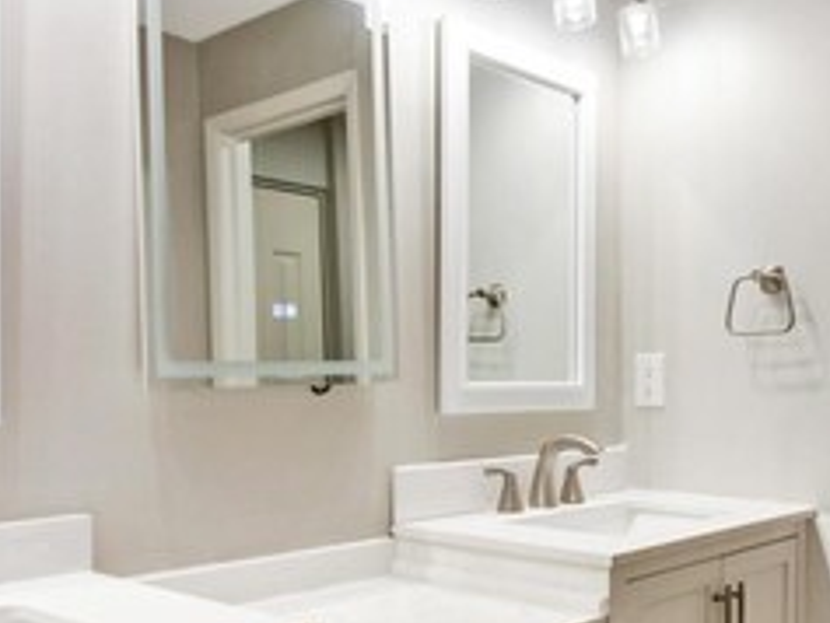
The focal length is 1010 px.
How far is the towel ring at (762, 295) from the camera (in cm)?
224.4
